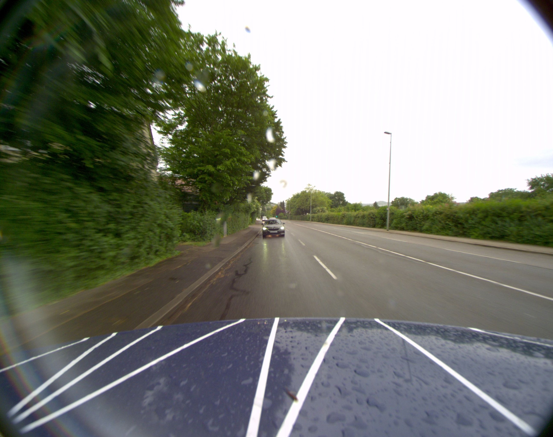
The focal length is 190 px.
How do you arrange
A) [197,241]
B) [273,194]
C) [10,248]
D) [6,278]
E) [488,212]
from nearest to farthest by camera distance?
[10,248]
[6,278]
[197,241]
[488,212]
[273,194]

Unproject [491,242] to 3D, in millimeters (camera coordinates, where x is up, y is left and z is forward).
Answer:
(-1336, -13421, 12171)

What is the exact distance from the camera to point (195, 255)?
826cm

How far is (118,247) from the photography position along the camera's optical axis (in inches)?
179

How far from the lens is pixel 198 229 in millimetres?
10589

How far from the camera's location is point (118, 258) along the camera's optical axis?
14.9 feet

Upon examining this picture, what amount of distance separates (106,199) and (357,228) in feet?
88.5

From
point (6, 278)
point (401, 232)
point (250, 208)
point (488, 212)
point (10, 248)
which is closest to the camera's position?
point (10, 248)

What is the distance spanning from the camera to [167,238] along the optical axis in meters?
7.01

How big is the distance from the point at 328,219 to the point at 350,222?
12136 millimetres

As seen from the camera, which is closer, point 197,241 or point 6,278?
point 6,278

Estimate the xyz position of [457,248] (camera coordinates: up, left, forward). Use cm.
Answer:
(-152, -1004, 1086)

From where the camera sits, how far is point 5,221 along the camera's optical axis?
105 inches

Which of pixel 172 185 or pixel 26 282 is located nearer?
pixel 26 282

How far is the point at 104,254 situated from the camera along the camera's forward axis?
13.6 ft

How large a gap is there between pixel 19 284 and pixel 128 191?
3520 millimetres

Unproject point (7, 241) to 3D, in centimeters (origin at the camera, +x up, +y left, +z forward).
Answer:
(-29, 373, 268)

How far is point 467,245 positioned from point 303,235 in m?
10.6

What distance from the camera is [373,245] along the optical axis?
36.5 ft

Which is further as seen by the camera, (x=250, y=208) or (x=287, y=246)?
(x=250, y=208)

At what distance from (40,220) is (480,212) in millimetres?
19955

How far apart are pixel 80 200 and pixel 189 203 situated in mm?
9838

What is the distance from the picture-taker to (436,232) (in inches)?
633
